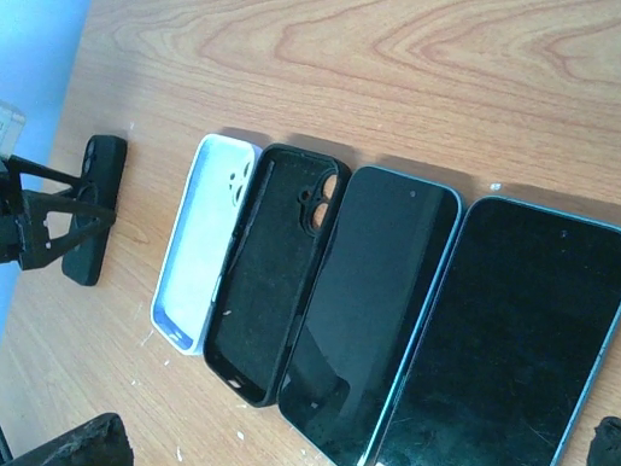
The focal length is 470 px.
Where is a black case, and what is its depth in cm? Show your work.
Position in the image: (275, 248)
Edge pixels: (231, 388), (308, 152)
Size in pixels = sqrt((308 - 231)^2 + (388 - 152)^2) = 248 px
True size ≈ 15.3 cm
Depth = focal length * true size / size in pixels = 470 * 15.3 / 248 = 29.0 cm
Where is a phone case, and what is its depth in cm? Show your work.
Position in the image: (224, 159)
Edge pixels: (171, 343), (231, 137)
Size in pixels = sqrt((231 - 171)^2 + (343 - 137)^2) = 215 px
True size ≈ 15.4 cm
Depth = focal length * true size / size in pixels = 470 * 15.4 / 215 = 33.7 cm
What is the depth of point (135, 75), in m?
0.469
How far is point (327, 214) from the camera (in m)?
0.253
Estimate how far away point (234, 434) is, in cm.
30.1
